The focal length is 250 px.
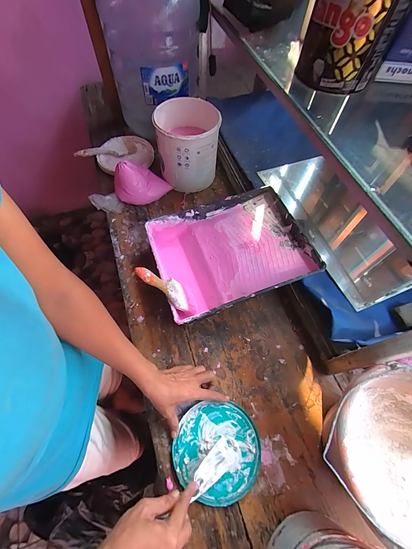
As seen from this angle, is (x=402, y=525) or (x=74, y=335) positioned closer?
(x=74, y=335)

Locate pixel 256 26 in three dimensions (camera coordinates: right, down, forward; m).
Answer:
(0.126, -0.622, 0.627)

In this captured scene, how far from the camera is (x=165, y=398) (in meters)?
0.43

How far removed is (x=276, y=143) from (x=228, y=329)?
67.0 centimetres

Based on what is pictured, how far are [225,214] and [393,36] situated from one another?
440 mm

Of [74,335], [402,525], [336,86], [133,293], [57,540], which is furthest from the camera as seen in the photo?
[57,540]

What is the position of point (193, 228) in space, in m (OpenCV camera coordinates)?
(-0.035, -0.123, 0.670)

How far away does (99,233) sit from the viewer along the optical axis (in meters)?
1.60

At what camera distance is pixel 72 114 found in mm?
1147

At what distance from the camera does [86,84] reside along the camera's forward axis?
40.33 inches

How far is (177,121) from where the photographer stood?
2.436 feet

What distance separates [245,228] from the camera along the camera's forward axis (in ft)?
2.16

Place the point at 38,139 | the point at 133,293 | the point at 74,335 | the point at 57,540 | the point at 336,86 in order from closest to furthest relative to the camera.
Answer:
the point at 74,335 < the point at 336,86 < the point at 133,293 < the point at 57,540 < the point at 38,139

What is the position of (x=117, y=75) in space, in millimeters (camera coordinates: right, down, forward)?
(-266, -598, 750)

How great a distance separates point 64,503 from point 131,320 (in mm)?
655

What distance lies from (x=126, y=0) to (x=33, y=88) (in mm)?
742

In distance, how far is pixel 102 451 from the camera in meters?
0.52

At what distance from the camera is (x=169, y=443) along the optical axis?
1.545 ft

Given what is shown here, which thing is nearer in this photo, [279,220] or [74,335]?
[74,335]

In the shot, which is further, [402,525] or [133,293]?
[133,293]

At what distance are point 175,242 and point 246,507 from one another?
569 millimetres

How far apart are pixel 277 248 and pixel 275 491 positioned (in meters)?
0.48

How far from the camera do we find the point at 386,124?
1.888ft
